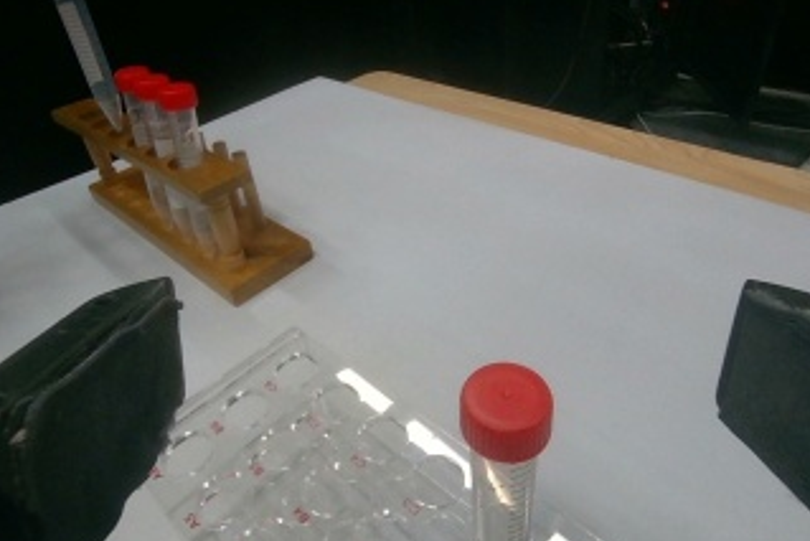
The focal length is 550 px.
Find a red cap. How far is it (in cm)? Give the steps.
Location: (506, 402)
Edge pixels: (506, 364), (506, 460)
Size in the image = 460 - 364 = 96 px
True size ≈ 2.2 cm
Depth = focal length * true size / size in the image = 550 * 2.2 / 96 = 12.6 cm
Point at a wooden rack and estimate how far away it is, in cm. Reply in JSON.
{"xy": [257, 250], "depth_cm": 38.2}
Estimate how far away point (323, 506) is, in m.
0.170
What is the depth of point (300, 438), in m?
0.190
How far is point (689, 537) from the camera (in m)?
0.216
